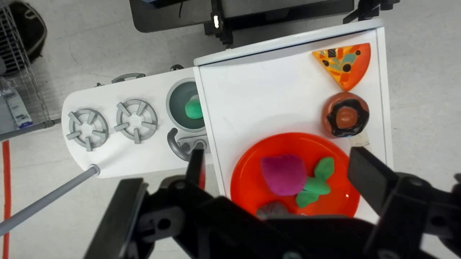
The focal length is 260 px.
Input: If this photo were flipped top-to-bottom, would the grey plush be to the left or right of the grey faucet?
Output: right
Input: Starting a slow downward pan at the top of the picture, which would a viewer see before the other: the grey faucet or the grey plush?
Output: the grey faucet
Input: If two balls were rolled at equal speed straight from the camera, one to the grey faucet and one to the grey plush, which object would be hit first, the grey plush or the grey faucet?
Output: the grey plush
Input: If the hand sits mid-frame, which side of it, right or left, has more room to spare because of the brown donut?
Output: left
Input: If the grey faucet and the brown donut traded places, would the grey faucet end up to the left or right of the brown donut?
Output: right
